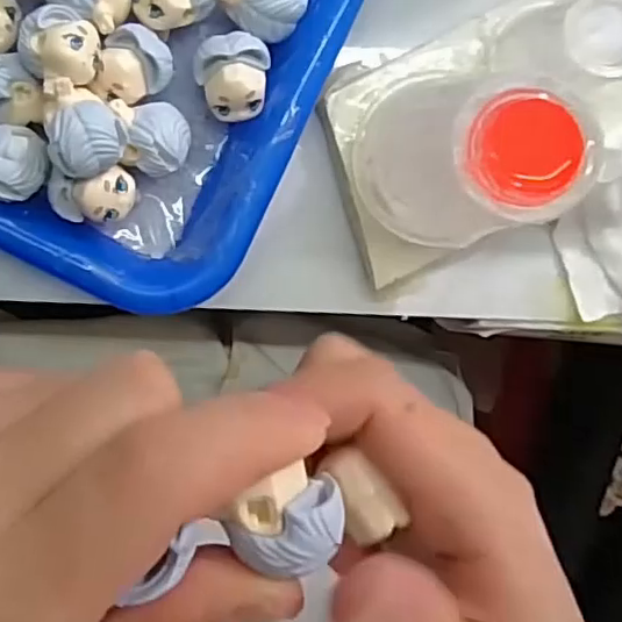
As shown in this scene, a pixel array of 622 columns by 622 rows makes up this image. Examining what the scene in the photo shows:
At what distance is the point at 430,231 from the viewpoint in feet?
0.820

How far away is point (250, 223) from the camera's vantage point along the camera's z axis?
0.220 metres

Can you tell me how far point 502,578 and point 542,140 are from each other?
0.103 meters

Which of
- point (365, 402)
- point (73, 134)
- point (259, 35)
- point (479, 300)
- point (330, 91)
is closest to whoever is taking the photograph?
point (365, 402)

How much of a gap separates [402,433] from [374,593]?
0.036 metres

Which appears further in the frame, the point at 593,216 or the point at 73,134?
the point at 593,216

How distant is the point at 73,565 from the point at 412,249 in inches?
6.64

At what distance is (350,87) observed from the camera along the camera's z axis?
0.236 m

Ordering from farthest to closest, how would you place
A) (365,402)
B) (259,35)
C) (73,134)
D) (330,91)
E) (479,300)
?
(479,300) → (330,91) → (259,35) → (73,134) → (365,402)

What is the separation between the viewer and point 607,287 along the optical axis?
0.273 meters

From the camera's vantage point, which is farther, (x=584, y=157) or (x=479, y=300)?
(x=479, y=300)

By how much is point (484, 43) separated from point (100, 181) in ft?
0.469

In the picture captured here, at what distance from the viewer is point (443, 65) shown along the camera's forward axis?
0.240 metres

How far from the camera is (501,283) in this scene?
27.0 cm

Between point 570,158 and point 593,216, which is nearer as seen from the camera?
point 570,158

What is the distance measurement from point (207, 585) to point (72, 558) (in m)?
0.034

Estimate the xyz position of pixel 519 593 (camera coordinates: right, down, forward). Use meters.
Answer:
(0.040, 0.056, 0.166)

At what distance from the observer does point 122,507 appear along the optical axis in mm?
114

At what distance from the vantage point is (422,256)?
0.252m

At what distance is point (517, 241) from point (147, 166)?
13.7cm

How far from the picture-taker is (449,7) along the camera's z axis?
249mm

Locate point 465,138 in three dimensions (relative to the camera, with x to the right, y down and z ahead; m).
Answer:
(0.039, -0.047, 0.187)

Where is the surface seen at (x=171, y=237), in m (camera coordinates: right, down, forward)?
(-0.048, -0.026, 0.231)
